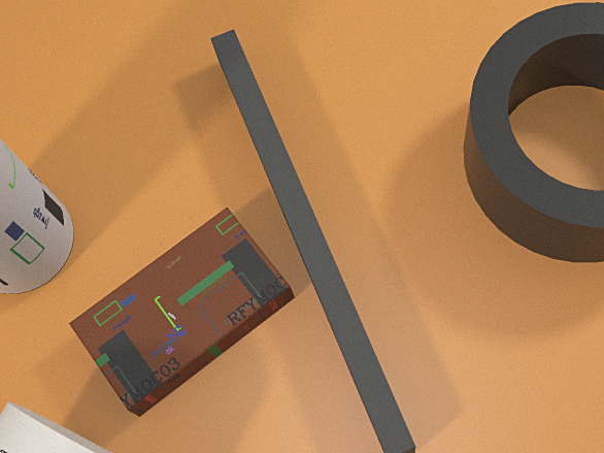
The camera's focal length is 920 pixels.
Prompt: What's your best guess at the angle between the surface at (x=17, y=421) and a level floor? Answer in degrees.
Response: 30

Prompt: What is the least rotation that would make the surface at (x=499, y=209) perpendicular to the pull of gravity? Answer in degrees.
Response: 90

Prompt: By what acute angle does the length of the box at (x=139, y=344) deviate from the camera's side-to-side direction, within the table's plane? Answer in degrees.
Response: 37

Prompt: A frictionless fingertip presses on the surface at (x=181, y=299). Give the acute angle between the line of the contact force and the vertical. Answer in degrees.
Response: 0

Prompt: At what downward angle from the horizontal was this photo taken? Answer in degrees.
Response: 69

